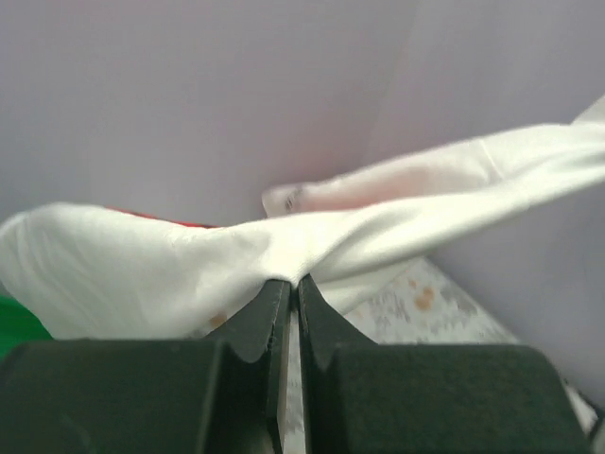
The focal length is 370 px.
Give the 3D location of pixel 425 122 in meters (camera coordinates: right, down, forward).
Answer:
(0.293, -0.241, 0.826)

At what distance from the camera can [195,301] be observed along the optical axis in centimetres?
16.3

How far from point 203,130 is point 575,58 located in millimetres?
621

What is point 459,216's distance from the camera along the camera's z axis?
18.0 centimetres

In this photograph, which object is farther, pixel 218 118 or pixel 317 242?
pixel 218 118

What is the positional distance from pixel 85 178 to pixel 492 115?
2.418ft

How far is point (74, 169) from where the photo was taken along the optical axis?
0.552 meters

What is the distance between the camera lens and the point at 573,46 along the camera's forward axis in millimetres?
587

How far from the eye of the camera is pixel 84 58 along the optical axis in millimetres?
466

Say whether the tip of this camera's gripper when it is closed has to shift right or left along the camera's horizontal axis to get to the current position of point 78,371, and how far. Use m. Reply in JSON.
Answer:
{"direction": "left", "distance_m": 0.017}

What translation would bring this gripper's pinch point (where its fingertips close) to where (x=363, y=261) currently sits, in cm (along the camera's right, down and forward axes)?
(3.1, -0.5, 1.1)

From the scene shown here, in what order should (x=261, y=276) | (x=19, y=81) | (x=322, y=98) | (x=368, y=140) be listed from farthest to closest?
(x=368, y=140) → (x=322, y=98) → (x=19, y=81) → (x=261, y=276)

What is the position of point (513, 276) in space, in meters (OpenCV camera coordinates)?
(0.466, 0.098, 0.783)

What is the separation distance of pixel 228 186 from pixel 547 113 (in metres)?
0.606

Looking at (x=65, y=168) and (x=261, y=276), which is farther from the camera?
(x=65, y=168)

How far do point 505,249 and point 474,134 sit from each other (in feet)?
0.818

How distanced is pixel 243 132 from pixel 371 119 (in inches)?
14.27

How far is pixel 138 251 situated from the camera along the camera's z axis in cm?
17.0

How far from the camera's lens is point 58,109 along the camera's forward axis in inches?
19.12

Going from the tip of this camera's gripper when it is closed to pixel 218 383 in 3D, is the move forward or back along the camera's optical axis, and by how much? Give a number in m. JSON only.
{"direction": "back", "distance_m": 0.117}

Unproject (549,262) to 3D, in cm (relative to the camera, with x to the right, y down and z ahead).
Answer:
(49.9, 6.3, 71.8)

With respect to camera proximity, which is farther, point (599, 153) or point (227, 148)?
point (227, 148)

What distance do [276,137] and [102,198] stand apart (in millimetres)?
347

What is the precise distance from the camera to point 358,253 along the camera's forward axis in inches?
6.28

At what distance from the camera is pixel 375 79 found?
2.708 feet

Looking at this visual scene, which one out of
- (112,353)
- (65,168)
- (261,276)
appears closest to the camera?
(112,353)

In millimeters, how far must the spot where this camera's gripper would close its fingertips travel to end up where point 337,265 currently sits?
21
